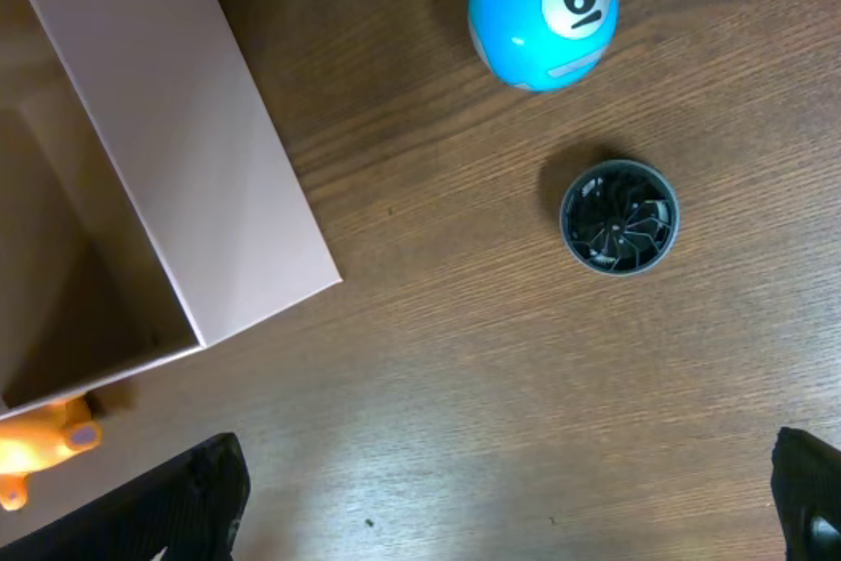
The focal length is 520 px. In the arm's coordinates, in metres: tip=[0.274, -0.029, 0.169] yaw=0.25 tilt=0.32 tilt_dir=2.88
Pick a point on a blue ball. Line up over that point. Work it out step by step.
Blue ball: pixel (541, 26)
Where the gripper would land: (594, 258)
Offset right in the picture: about -0.021 m
Offset up in the picture: about 0.095 m
Picture right, in the arm's axes = (cos(yaw), sin(yaw)) = (cos(0.25), sin(0.25)) = (0.969, 0.247)
Picture up, in the arm's axes = (-sin(yaw), cos(yaw)) = (-0.247, 0.969)
Move = offset right * picture right + offset up * picture up = -0.021 * (0.969, 0.247) + 0.095 * (-0.247, 0.969) = (-0.044, 0.087) m
Target = tip + move = (0.274, -0.029) + (-0.044, 0.087) = (0.230, 0.058) m
Length of the move = sqrt((-0.044)^2 + 0.087^2) = 0.097 m
Already lined up (within 0.02 m)? 0.097 >= 0.02, so no
